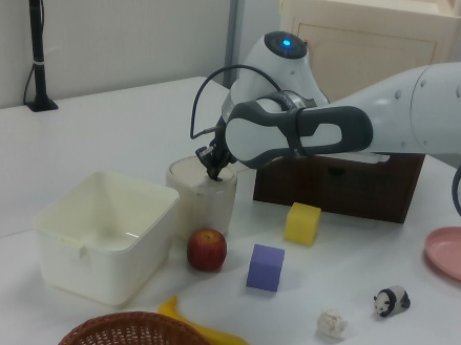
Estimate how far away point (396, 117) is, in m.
0.786
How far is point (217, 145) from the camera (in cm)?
114.7
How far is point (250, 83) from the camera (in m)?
1.004
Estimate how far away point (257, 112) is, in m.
0.920
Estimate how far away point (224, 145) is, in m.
1.137
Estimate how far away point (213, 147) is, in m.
1.159
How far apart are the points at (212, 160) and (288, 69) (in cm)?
29.9
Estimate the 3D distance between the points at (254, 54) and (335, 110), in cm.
22.1
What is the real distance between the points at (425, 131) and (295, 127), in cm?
17.8
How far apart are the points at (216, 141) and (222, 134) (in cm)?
2.2
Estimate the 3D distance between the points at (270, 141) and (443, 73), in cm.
25.2
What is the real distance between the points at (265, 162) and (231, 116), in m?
0.084
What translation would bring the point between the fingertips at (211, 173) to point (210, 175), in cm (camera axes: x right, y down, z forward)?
-0.2, 0.5, -1.4
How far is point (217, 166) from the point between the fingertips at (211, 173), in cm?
5.3
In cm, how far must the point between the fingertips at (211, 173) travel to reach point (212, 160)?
5.5
